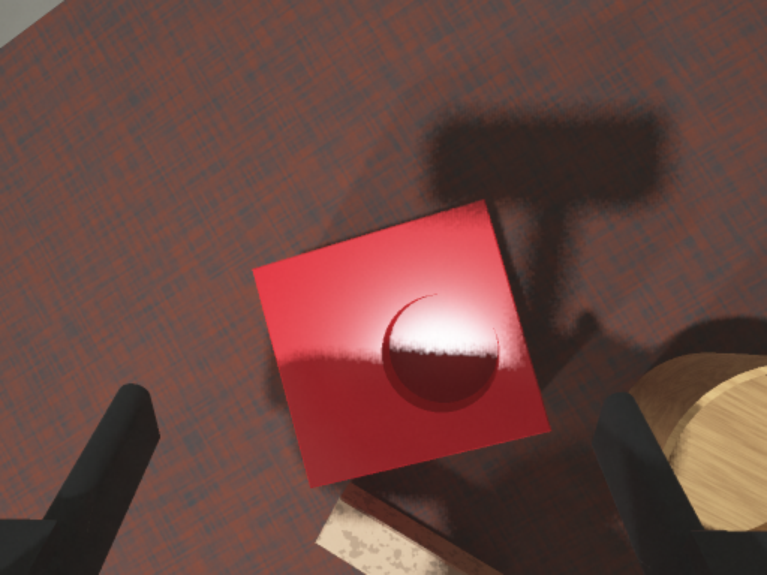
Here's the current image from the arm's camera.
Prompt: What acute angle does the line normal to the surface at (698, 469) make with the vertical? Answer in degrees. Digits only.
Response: 0

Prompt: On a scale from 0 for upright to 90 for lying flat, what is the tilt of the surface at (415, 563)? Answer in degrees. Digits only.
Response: 90

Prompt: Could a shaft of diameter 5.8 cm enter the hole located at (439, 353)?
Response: no

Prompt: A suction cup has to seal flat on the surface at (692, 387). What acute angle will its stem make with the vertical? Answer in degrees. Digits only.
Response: 88

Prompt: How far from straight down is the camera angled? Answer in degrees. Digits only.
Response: 9

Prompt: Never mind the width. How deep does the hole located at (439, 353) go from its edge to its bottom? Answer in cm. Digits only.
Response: 1.7

